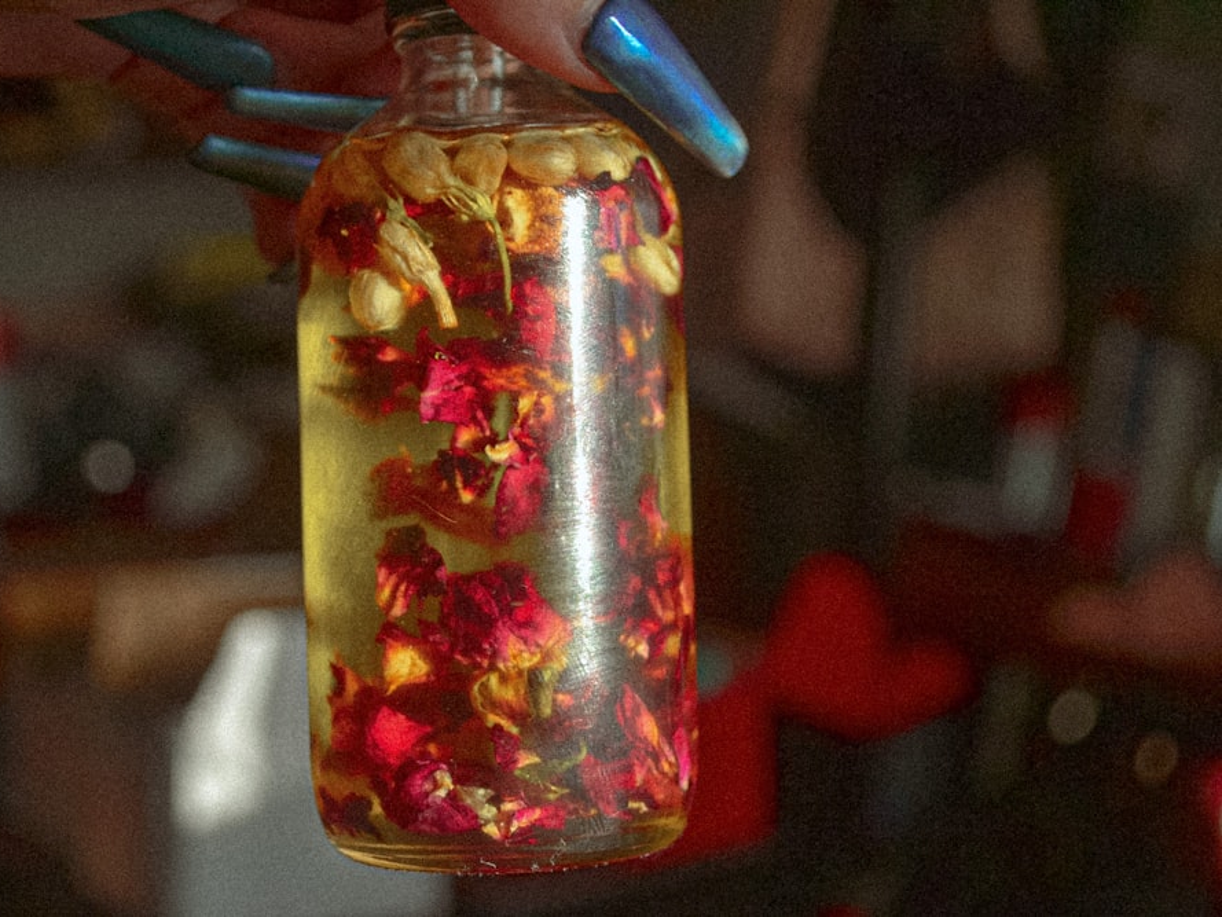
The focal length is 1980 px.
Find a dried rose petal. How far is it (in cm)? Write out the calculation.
Position in the image: (428, 501)
Endpoints: (371, 472), (495, 536)
Size in pixels = √((495 − 371)² + (536 − 472)²) = 140 px
True size ≈ 1.7 cm
Distance from the camera = focal length × true size ÷ size in pixels = 1980 × 1.7 ÷ 140 = 24.0 cm
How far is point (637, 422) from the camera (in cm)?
24.9
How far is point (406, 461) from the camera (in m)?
0.243
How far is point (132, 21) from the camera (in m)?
0.253
